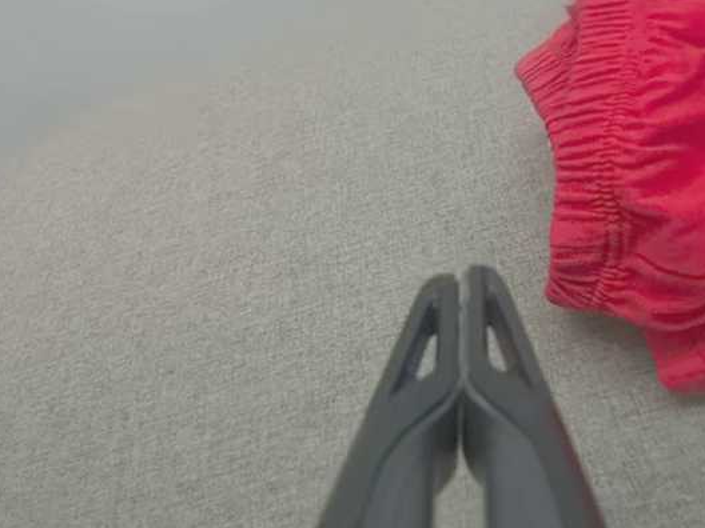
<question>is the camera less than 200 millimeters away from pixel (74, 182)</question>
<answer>no</answer>
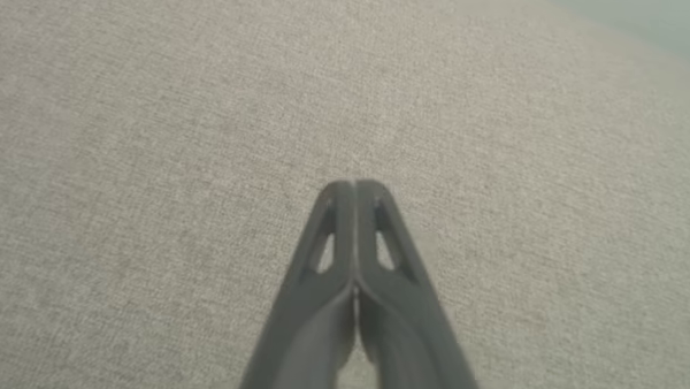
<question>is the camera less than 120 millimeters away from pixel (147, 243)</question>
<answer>no</answer>
